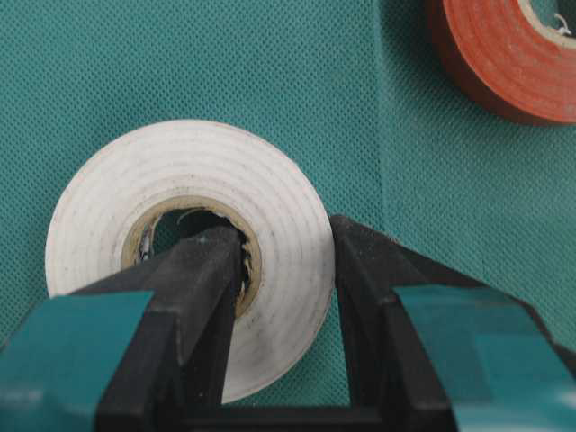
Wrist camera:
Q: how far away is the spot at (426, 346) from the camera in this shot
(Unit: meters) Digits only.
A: 0.077
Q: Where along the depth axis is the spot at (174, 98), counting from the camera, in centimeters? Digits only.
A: 16.2
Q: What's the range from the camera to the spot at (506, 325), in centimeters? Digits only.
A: 7.9
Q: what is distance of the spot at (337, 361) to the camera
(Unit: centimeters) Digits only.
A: 17.2
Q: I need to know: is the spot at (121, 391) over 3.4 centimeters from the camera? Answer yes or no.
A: Yes
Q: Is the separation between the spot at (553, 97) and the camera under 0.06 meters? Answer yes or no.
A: No
